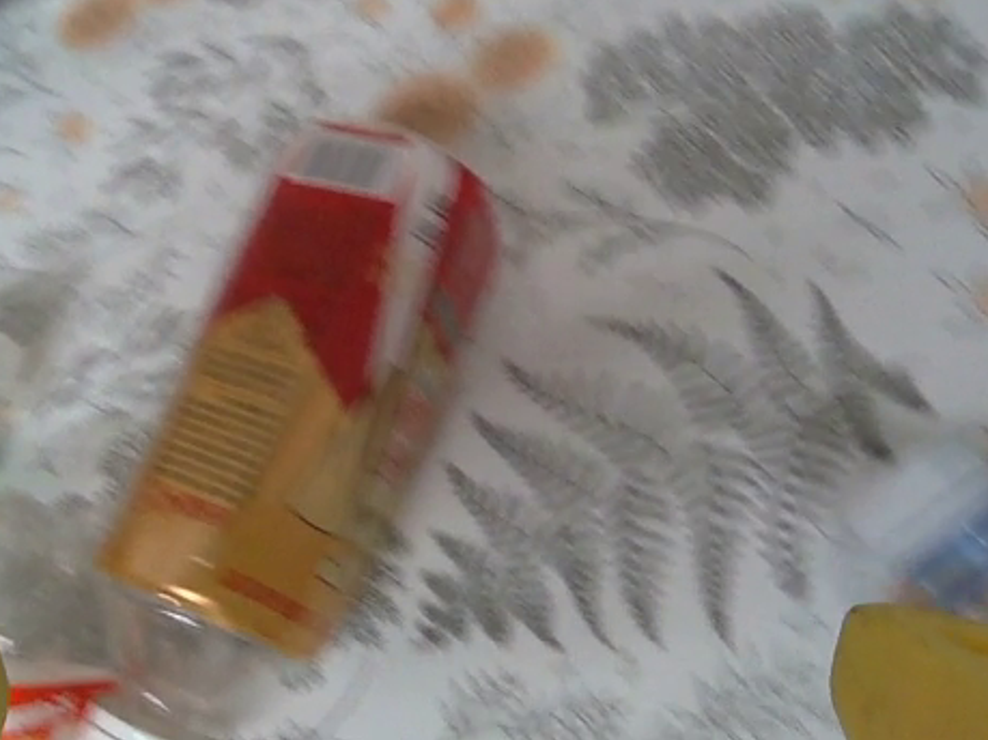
(1) If the end effector travels 14cm straight along where it's pointed, does it stop short of the red-and-gold labelled bottle at (317, 394)?
Solution: No.
(2) Is the gripper to the left of the red-and-gold labelled bottle at (317, 394) in the image?
Solution: No.
